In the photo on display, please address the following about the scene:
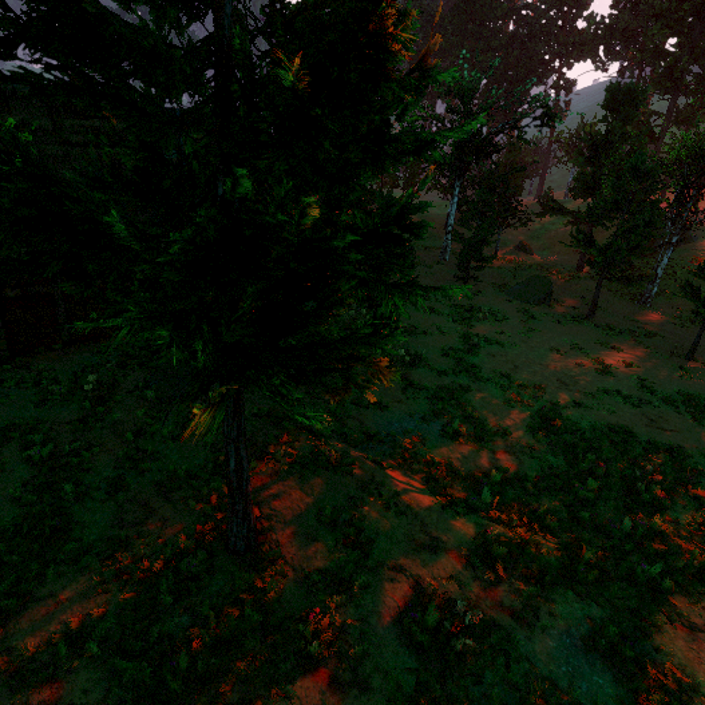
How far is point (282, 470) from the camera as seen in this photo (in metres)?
9.38

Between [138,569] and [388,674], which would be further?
[138,569]

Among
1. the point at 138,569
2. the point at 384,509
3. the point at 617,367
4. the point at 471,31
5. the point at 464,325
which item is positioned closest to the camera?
the point at 138,569

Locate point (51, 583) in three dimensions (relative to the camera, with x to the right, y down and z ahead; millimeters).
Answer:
(-4939, 3791, 7157)

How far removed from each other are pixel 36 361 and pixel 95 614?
32.5 feet

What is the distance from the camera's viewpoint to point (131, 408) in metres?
11.6

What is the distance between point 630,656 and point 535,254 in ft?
128

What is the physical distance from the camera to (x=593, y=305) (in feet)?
80.2

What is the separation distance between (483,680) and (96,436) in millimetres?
9627

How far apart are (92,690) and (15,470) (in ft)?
18.9

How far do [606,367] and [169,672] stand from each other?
18751 mm

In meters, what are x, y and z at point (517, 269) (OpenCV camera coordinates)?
(12.30, -6.23, 31.73)

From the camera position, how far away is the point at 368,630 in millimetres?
6481

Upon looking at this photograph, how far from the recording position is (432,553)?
7863 mm

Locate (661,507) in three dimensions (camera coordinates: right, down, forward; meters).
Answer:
(7.65, 3.82, 10.67)

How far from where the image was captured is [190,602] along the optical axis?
6758 mm

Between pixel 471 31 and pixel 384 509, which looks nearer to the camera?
pixel 384 509

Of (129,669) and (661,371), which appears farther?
(661,371)

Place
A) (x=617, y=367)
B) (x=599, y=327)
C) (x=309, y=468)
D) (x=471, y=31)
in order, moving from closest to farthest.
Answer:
1. (x=309, y=468)
2. (x=617, y=367)
3. (x=599, y=327)
4. (x=471, y=31)

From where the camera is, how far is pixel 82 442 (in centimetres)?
1043

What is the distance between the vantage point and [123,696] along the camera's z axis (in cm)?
575

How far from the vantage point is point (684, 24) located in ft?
136

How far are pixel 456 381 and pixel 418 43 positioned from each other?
67.8 m
